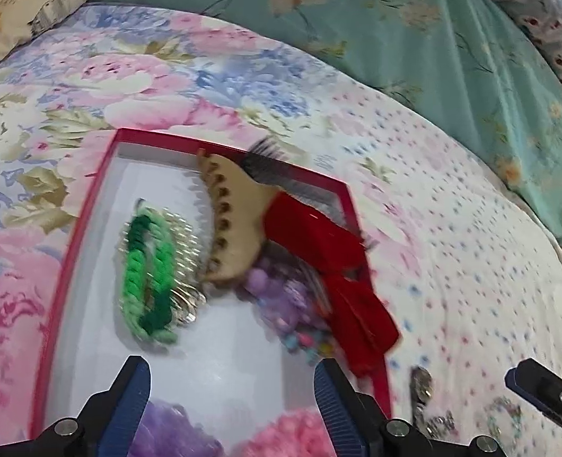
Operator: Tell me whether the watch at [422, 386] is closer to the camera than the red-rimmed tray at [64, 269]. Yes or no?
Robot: No
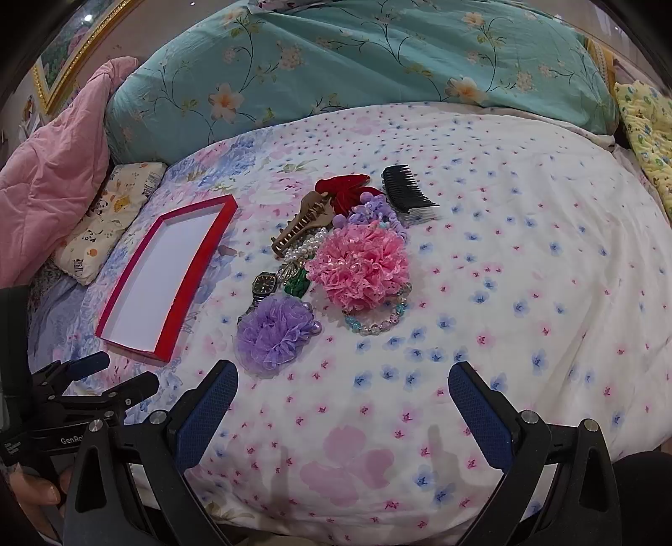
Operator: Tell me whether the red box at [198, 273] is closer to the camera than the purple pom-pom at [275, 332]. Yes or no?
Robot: No
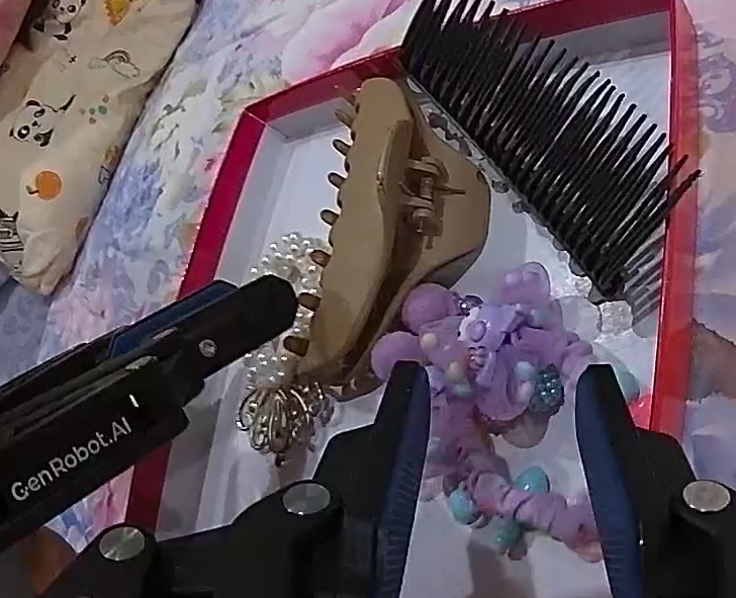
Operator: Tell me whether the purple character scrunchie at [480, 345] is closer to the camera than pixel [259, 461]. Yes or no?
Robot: Yes
